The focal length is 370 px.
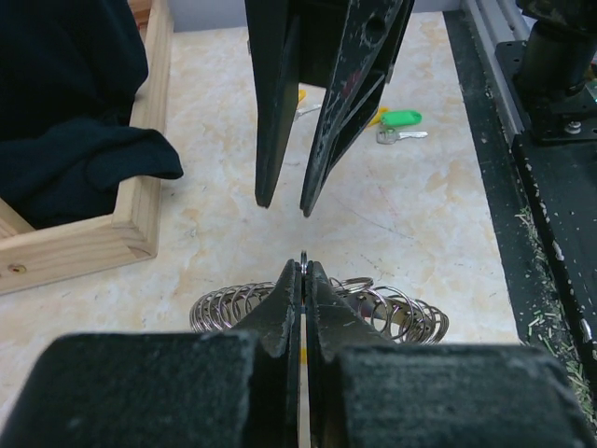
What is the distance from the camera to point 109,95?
385mm

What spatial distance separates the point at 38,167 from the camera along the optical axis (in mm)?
315

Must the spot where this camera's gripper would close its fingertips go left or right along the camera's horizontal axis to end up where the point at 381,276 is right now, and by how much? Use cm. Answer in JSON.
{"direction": "right", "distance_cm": 6.1}

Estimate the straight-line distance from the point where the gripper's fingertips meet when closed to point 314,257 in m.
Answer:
0.16

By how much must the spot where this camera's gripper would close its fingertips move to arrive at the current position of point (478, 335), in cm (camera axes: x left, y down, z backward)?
(-11.9, 5.7, -9.8)

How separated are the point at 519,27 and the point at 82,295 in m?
0.62

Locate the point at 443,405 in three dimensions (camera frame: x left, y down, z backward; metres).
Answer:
(-0.012, 0.015, -0.030)

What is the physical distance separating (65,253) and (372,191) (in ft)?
0.89

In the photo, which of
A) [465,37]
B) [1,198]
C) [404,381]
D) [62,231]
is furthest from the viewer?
[465,37]

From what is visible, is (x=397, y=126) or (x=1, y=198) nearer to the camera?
(x=1, y=198)

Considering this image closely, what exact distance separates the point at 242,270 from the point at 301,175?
12.1cm

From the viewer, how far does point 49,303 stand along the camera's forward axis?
310 mm

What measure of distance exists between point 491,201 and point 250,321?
0.32 metres

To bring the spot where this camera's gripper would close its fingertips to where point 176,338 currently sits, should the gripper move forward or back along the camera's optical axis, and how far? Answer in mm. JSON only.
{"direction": "back", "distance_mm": 115}

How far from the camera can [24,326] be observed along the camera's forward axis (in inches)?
11.78

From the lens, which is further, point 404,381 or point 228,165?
point 228,165

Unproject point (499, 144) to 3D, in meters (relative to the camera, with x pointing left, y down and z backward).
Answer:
(-0.210, -0.086, -0.386)

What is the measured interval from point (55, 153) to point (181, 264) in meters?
0.15

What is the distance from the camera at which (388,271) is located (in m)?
0.29

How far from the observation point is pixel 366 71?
14.3 cm

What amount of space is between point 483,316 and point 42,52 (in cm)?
41.9

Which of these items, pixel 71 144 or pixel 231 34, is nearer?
pixel 71 144

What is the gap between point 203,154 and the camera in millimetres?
414

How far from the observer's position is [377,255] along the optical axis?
30.0cm

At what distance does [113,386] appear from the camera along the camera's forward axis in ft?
0.10

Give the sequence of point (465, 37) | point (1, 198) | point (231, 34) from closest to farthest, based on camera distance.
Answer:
1. point (1, 198)
2. point (465, 37)
3. point (231, 34)

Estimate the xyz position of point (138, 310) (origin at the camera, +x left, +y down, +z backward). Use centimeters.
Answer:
(13.4, 7.0, -29.5)
